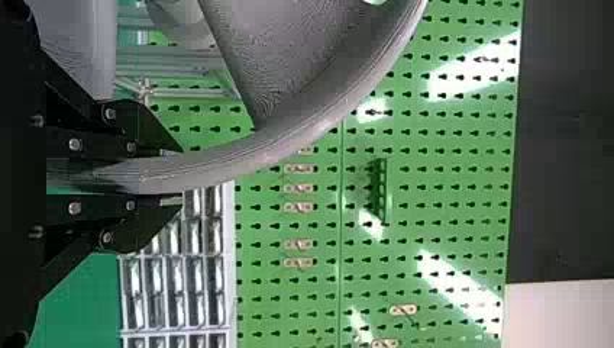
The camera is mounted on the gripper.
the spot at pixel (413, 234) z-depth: 86.6 cm.
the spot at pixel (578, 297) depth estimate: 106.9 cm.
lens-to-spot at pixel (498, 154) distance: 87.3 cm.
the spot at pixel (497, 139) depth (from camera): 86.9 cm.
